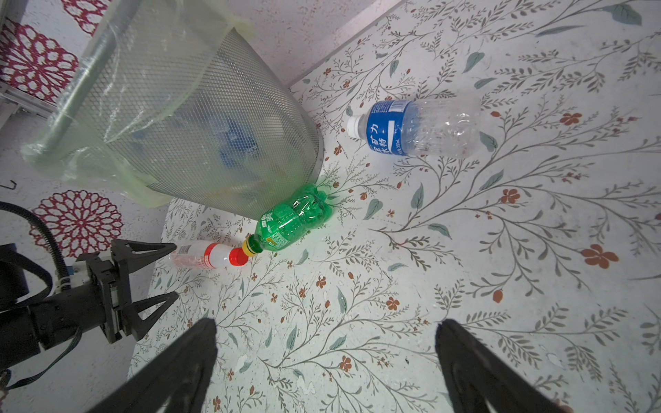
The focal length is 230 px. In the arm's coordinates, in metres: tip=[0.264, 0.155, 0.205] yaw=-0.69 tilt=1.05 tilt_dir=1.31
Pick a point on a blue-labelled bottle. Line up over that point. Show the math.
Blue-labelled bottle: pixel (411, 129)
Spot straight below the gripper: (441, 327)
Offset right in the image ≈ 0.017 m, ignoring height (the point only appears left of the landing spot because of the viewpoint)
Offset up in the image ≈ 0.190 m
Image right, in the arm's axes = (cos(yaw), sin(yaw)) = (cos(-0.69), sin(-0.69)) = (0.771, -0.637)
Image up, in the arm's axes = (-sin(yaw), cos(yaw)) = (0.637, 0.771)
Move = offset right × image right + offset up × image up = 0.017 × (0.771, -0.637) + 0.190 × (0.637, 0.771) = (0.134, 0.136) m
New position = tip + move = (0.264, 0.155) + (0.134, 0.136) = (0.398, 0.291) m
Length of the move = √(0.134² + 0.136²) = 0.191 m
Already lined up (within 0.02 m)? 0.191 ≥ 0.02, so no
